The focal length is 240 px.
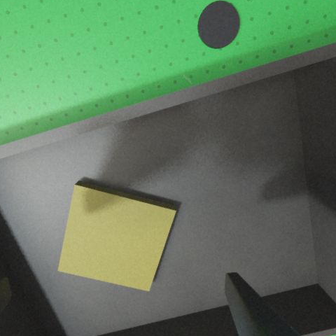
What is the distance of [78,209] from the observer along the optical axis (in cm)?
14.9

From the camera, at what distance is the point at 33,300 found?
6.89 inches

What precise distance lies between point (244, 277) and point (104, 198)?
0.396ft

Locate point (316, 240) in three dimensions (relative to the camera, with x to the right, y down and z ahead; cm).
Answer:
(10.3, 5.1, 16.9)

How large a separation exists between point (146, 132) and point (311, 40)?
108 mm

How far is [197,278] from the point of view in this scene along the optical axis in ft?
0.581

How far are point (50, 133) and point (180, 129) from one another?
74mm

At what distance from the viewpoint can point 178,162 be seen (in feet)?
0.502

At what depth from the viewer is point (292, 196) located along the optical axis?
0.163 m

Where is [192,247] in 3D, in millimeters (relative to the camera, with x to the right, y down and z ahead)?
(17, 57, 170)

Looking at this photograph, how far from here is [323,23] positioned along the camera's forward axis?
0.140 m

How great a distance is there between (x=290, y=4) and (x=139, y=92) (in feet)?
0.314

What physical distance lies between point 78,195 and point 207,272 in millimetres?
110

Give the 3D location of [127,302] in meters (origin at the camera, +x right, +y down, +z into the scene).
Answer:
(-0.031, 0.105, 0.180)

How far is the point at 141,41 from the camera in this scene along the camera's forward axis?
0.137 m

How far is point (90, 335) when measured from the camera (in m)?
0.187

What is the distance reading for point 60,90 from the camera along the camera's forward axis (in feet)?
0.461
